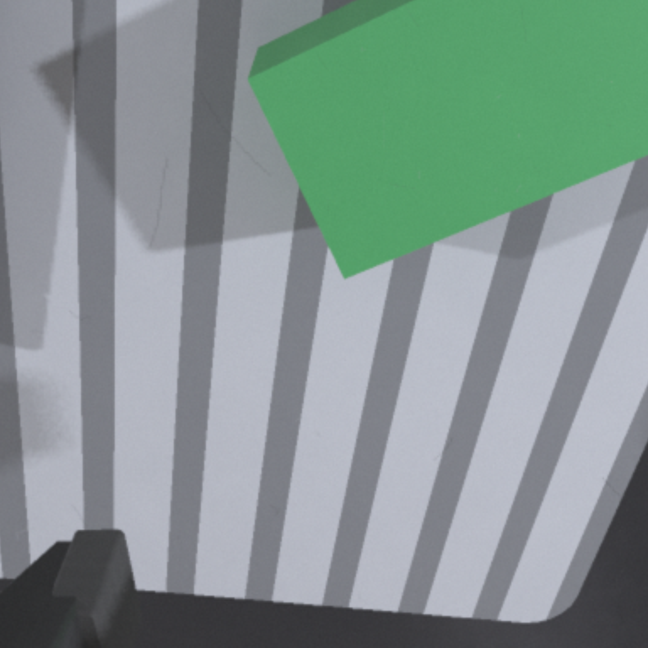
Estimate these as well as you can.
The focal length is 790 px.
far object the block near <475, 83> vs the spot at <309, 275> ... spot at <309, 275>
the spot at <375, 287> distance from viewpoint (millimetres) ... 166
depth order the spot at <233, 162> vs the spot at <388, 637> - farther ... spot at <388, 637>
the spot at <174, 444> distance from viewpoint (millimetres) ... 185
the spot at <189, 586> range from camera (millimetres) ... 208
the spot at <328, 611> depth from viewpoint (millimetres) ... 214
